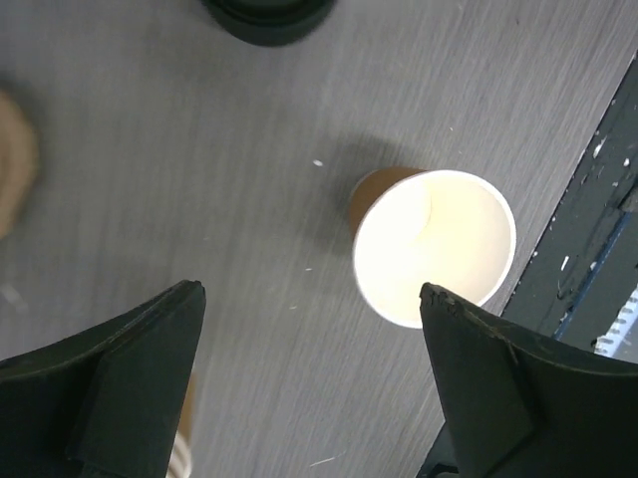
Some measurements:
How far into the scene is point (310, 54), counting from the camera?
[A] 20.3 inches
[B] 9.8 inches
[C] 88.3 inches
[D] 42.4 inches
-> B
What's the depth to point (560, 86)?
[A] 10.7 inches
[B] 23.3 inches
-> A
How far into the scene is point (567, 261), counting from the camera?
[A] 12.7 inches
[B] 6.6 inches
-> A
